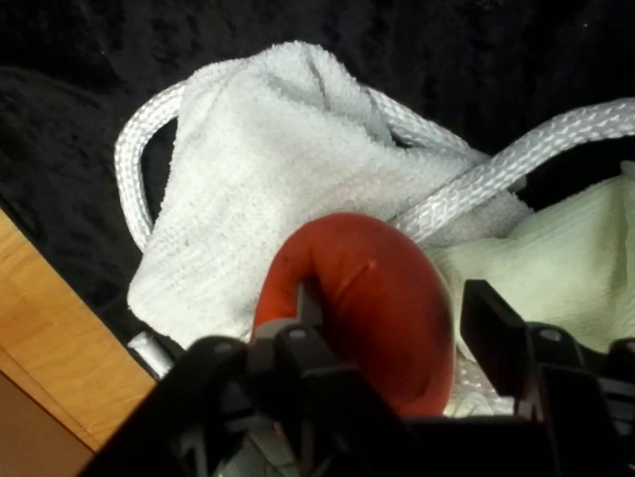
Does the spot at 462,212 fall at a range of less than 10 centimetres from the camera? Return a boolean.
False
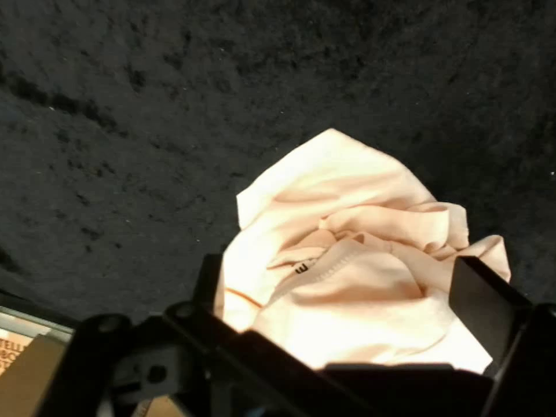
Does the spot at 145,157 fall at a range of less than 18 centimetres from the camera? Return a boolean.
False
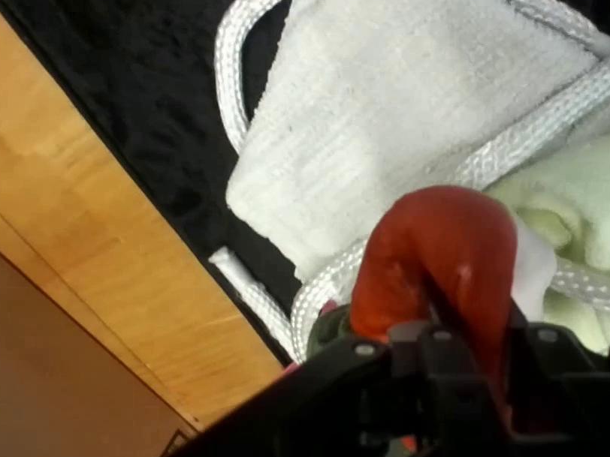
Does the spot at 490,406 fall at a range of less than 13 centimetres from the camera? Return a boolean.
True
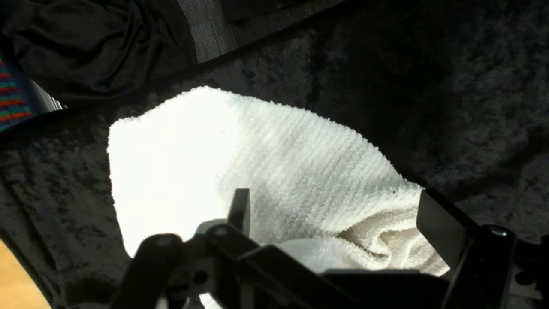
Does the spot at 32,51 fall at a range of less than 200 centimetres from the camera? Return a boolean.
True
